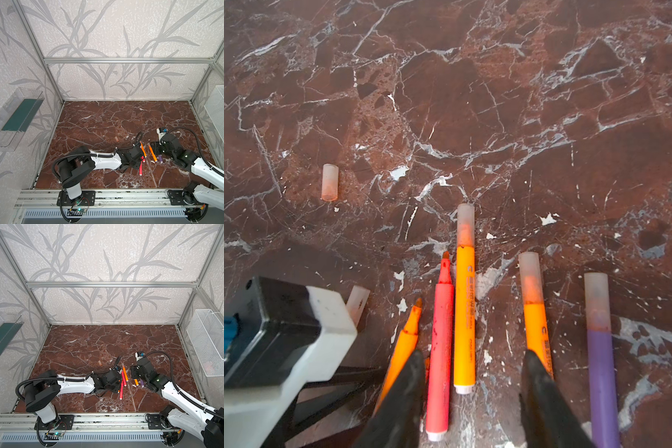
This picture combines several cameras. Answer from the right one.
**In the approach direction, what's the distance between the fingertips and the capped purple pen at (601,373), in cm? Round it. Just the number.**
5

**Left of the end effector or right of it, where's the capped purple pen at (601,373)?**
right

